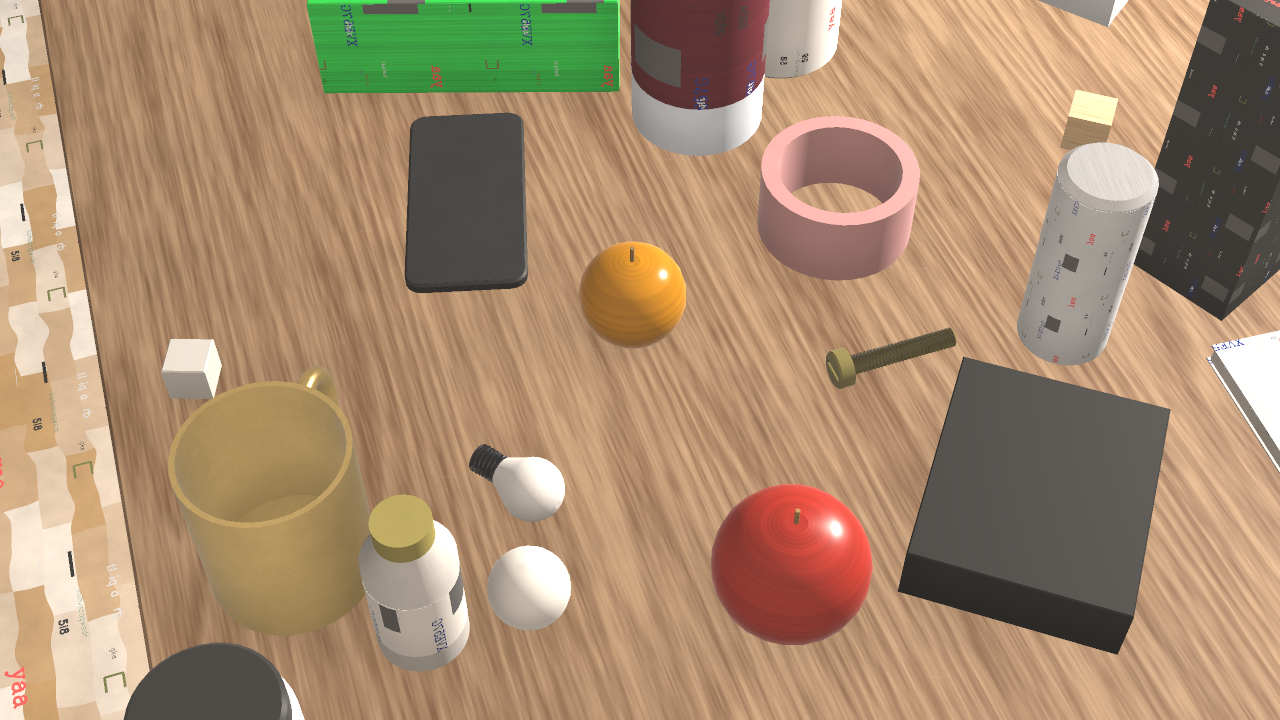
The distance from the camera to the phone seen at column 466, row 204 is 1.023 m.
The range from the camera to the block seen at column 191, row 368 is 0.915 m.
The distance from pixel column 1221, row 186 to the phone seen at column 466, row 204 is 0.453 m.
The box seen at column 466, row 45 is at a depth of 1.073 m.
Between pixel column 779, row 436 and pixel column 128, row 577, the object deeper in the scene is pixel column 128, row 577.
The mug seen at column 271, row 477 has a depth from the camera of 0.868 m.
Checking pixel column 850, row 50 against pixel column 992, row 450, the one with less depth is pixel column 992, row 450.
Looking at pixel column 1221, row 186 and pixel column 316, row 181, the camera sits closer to pixel column 1221, row 186.
